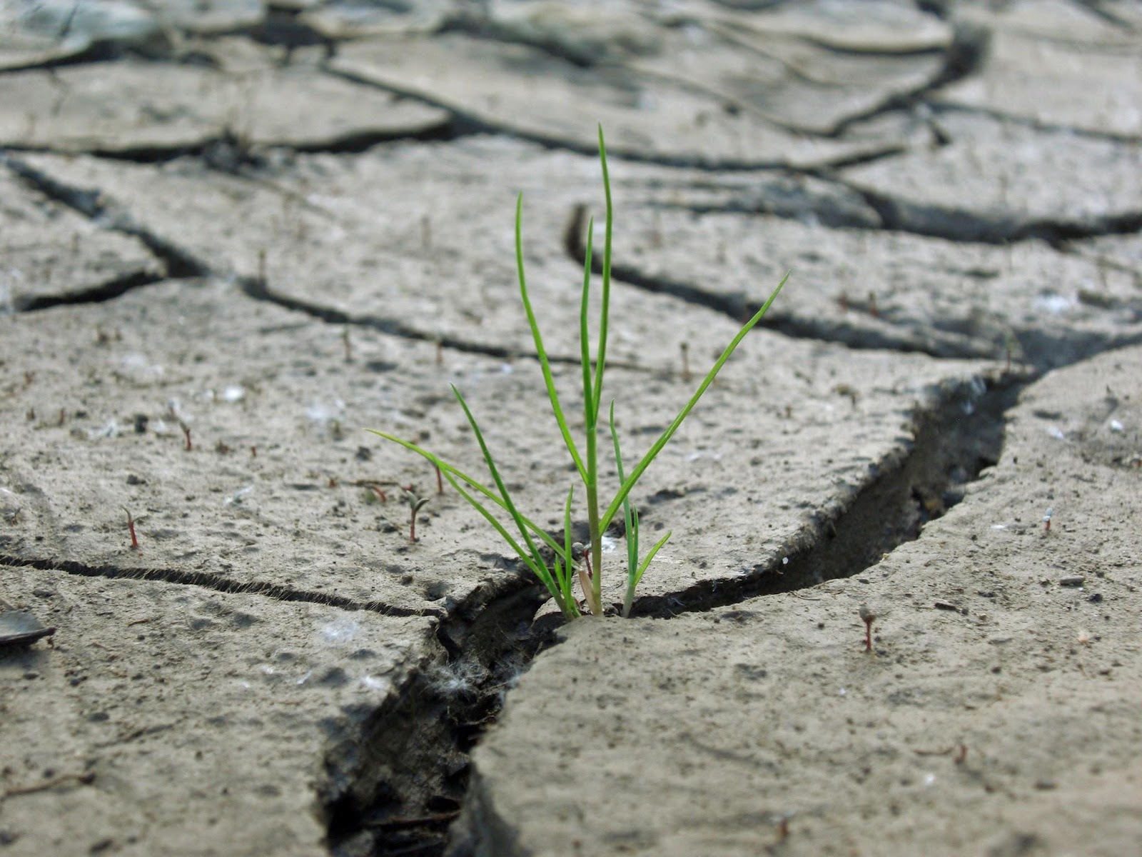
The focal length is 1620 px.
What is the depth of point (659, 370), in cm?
43.4
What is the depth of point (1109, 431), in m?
0.387
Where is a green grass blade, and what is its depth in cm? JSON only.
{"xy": [607, 277], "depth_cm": 29.6}
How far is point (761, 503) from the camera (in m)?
0.360
